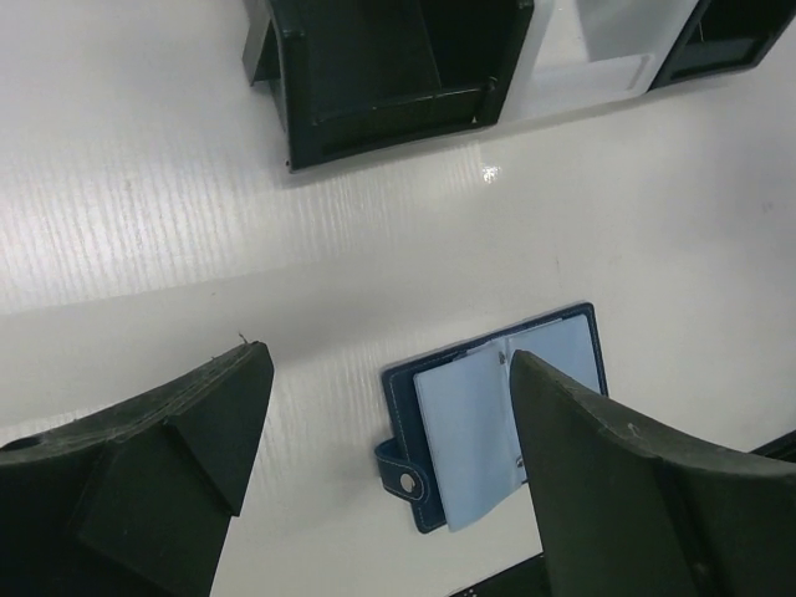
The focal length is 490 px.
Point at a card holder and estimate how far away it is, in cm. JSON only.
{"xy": [452, 460], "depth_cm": 27.9}
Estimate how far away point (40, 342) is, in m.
0.215
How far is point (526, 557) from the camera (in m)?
0.324
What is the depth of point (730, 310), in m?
0.398
